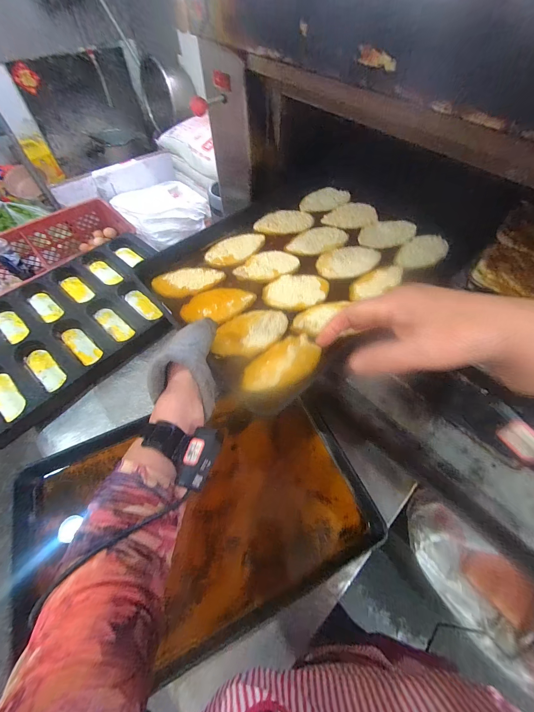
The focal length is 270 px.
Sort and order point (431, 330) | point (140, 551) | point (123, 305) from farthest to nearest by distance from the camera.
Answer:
point (123, 305), point (140, 551), point (431, 330)

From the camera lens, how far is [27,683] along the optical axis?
0.575 feet

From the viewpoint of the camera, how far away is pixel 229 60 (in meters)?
0.506

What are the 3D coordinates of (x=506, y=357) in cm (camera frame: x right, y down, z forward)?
(16.3, 0.1, 18.4)

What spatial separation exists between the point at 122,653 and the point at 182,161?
2142mm

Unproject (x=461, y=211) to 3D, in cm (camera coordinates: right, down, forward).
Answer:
(47.3, -35.2, 65.9)

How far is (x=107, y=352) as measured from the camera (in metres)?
0.681

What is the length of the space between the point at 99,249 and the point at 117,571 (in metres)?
0.950

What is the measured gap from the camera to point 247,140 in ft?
1.990

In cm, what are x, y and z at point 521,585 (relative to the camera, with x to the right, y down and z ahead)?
(76.2, 68.8, 81.0)

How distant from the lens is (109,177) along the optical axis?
3.755ft

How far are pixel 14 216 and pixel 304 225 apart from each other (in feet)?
7.062

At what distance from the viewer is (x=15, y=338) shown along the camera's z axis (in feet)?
2.323

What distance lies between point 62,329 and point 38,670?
29.39 inches

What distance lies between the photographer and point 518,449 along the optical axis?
20.2 centimetres

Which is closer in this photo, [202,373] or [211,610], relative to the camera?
[202,373]

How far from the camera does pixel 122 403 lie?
645mm

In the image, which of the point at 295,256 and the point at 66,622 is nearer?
the point at 66,622

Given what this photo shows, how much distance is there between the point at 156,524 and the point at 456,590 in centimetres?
110.5

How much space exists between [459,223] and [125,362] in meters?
0.907

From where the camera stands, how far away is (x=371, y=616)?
1.017 m

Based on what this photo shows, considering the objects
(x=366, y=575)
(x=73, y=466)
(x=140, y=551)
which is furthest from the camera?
(x=366, y=575)

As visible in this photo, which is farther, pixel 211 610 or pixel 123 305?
pixel 123 305
